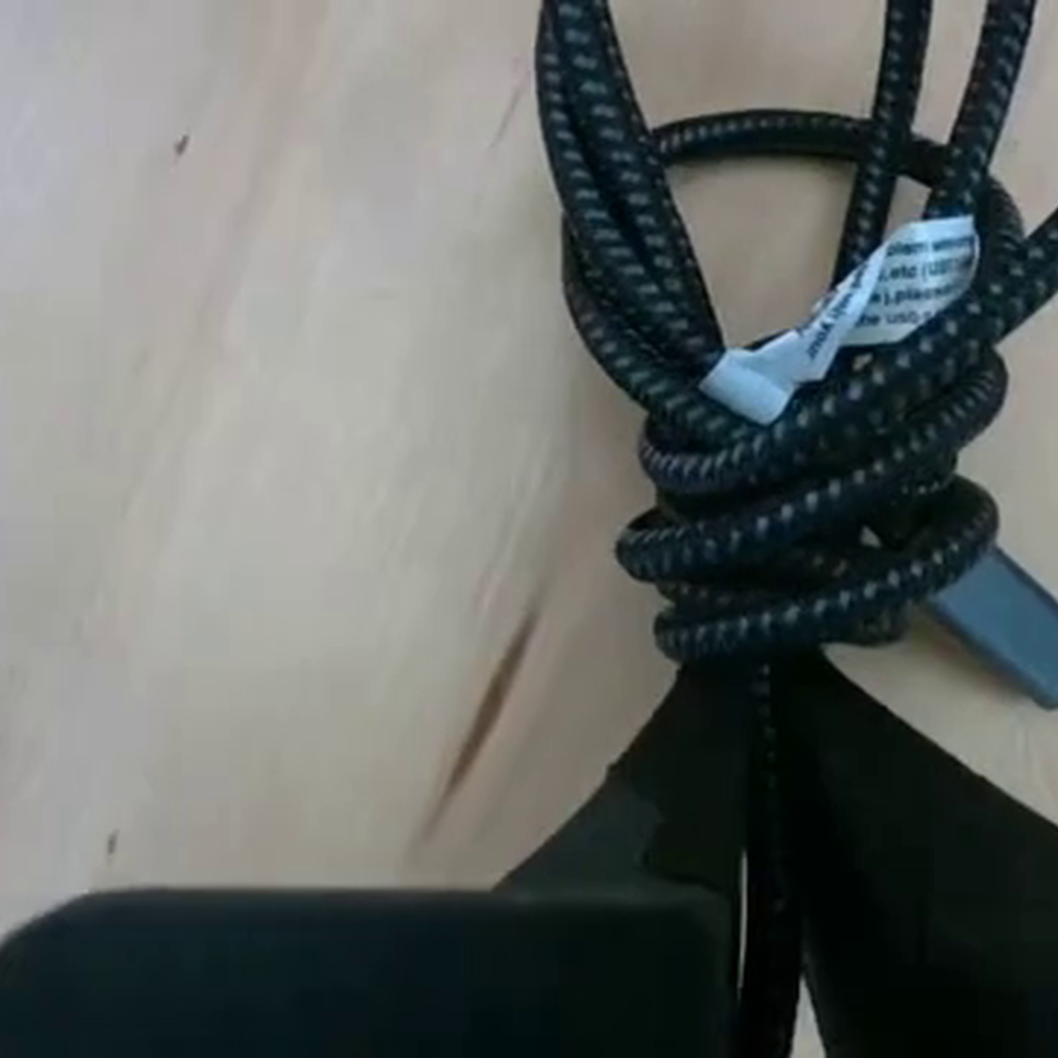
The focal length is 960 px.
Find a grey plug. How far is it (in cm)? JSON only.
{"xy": [1024, 636], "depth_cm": 13.1}
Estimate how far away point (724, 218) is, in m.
0.141
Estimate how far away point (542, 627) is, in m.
0.134
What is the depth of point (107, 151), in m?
0.131
